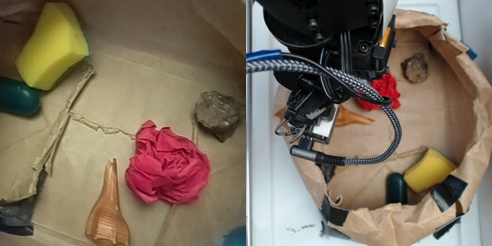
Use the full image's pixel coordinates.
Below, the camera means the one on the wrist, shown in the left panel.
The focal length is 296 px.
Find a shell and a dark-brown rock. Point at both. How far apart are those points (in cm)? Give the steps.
Shell: at (109, 221), depth ~ 21.1 cm
Dark-brown rock: at (221, 115), depth ~ 21.0 cm
Difference across the image ~ 11.1 cm
Depth difference = 21.1 - 21.0 = 0.1 cm
Total distance = sqrt(difference across the image**2 + depth difference**2) = sqrt(11.1**2 + 0.1**2) = 11.1 cm
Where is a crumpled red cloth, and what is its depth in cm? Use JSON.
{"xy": [167, 165], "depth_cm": 19.6}
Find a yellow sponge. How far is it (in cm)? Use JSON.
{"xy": [52, 45], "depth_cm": 20.6}
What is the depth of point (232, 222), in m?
0.23
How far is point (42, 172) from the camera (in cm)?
23.2
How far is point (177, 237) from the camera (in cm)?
22.6
